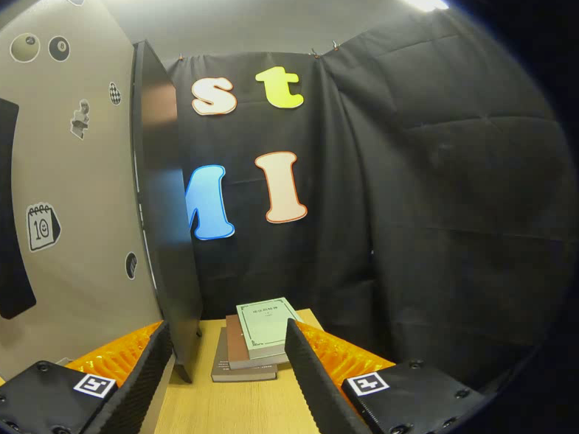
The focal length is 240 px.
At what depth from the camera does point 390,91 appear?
627mm

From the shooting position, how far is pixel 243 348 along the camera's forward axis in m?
0.519

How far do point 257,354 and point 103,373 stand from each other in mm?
513

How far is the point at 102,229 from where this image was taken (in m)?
0.211

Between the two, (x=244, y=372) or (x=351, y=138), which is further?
(x=351, y=138)

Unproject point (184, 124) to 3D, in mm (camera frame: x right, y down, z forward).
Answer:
(-362, -398, 741)

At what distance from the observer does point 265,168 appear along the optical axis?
2.710 ft

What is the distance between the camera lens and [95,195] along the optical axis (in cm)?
20.0

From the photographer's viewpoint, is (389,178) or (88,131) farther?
(389,178)

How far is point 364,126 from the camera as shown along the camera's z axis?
0.749 m

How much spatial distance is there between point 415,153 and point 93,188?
76.9cm

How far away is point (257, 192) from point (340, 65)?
68.8cm

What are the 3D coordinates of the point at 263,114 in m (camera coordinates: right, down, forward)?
(-0.076, -0.443, 0.818)

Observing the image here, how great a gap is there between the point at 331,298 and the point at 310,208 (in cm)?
41.7

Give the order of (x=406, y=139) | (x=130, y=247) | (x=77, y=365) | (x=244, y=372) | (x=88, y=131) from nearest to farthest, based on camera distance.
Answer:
(x=77, y=365), (x=88, y=131), (x=130, y=247), (x=244, y=372), (x=406, y=139)

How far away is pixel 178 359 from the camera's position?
368 mm

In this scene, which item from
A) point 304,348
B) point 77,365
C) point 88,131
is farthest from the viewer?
point 88,131

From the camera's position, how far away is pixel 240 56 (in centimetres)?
79.4

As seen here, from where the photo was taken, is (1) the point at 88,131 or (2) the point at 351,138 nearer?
(1) the point at 88,131

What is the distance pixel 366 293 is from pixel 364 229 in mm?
275

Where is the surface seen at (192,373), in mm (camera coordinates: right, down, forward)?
(-221, 471, 451)

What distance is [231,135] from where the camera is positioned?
31.28 inches

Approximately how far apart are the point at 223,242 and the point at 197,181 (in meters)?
0.261
